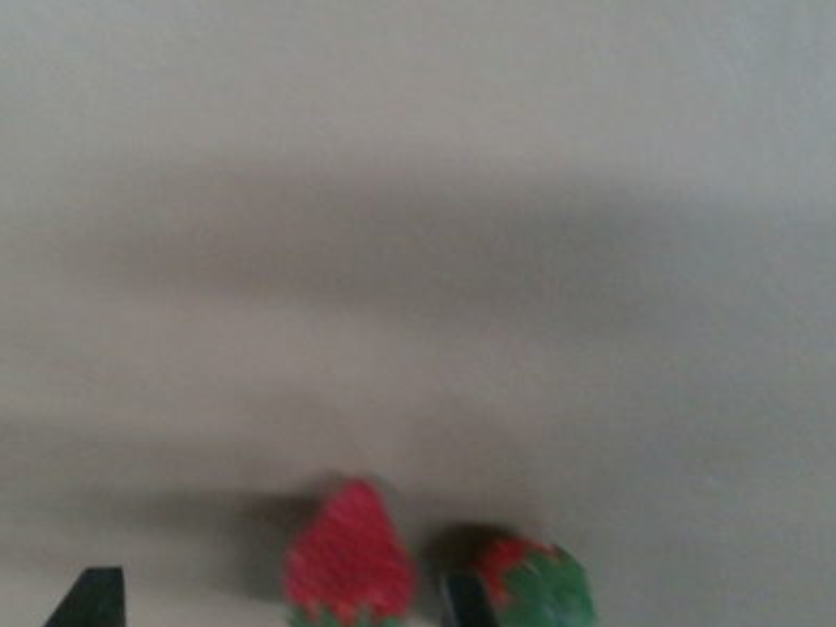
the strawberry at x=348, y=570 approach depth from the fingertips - 3.0 centimetres
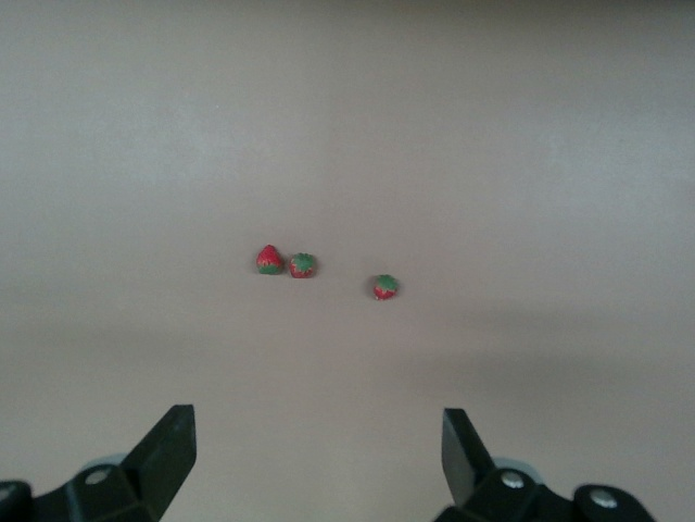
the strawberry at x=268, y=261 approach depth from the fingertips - 39.6 centimetres
